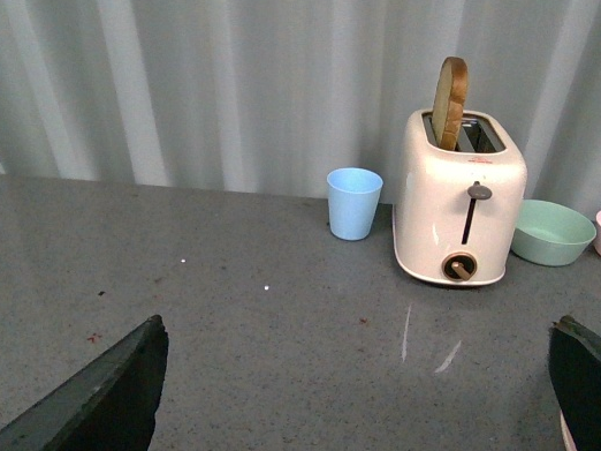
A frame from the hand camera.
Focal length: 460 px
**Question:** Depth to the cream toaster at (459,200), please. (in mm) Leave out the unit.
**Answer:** 490

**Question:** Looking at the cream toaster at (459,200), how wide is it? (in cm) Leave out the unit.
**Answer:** 13.5

